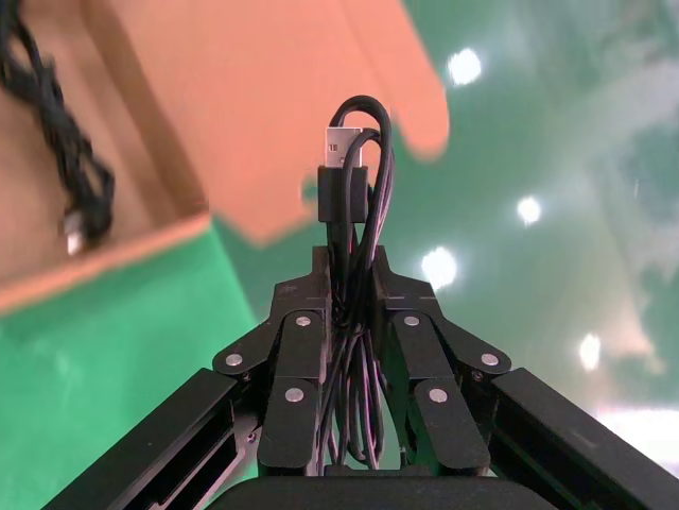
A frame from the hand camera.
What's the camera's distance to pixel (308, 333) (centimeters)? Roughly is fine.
11
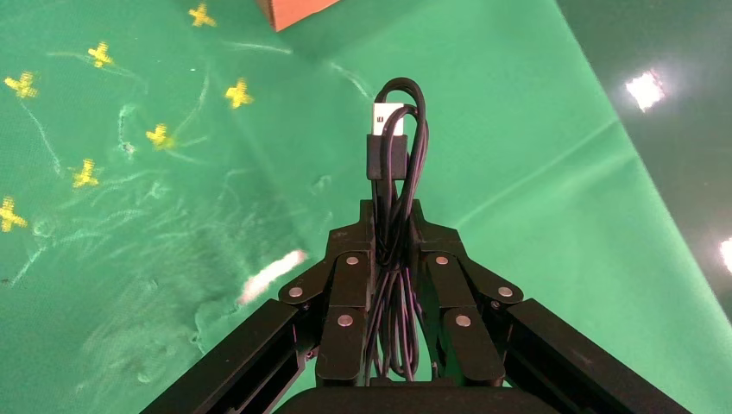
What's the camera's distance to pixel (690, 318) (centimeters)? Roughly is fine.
29
